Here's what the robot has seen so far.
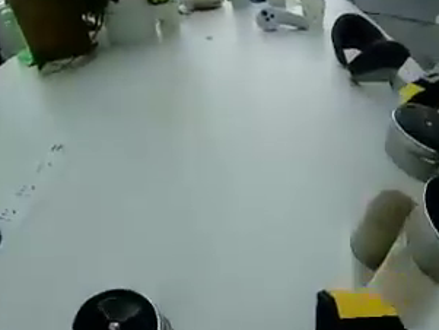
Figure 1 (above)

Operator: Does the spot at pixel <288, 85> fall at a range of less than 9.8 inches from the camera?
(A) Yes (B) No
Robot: B
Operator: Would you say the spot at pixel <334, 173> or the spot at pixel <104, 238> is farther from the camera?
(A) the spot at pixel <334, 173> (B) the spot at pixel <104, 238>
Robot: A
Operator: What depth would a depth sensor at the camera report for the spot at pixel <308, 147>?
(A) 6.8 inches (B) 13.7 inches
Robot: B
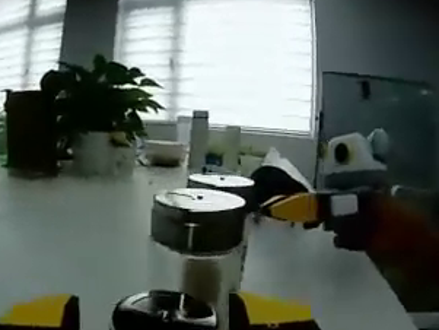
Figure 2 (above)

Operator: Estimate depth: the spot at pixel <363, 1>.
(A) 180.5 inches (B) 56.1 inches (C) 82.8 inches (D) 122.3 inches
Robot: C
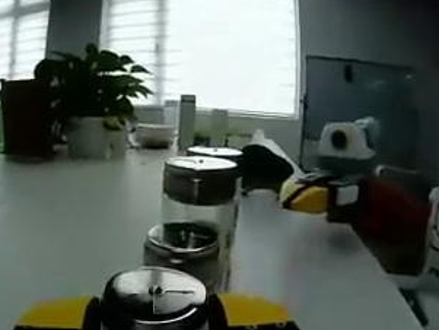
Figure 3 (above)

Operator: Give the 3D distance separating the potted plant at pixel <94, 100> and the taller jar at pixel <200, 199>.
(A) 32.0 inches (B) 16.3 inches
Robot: A
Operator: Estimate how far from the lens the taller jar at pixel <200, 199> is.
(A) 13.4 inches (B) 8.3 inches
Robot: B
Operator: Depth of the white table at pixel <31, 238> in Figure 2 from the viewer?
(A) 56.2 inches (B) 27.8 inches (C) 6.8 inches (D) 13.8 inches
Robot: D
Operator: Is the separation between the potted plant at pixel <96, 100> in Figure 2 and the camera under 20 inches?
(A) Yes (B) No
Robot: B
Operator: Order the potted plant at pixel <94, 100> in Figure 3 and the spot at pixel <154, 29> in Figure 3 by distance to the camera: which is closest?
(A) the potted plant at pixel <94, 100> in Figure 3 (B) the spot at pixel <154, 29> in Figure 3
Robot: A
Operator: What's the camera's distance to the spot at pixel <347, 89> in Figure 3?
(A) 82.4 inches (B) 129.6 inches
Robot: A
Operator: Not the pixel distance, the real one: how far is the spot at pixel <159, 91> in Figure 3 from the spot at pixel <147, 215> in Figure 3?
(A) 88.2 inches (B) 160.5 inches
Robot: A
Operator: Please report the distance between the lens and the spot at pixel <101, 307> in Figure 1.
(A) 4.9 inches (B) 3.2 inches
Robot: A
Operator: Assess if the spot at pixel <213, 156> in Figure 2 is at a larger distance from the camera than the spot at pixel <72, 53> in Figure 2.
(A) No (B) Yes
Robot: A
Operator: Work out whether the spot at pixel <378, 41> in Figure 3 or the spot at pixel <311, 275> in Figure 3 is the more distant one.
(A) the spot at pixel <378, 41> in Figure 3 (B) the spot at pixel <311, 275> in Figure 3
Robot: A
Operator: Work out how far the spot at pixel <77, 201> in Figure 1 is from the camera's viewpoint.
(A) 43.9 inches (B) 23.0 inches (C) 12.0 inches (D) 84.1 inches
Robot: C
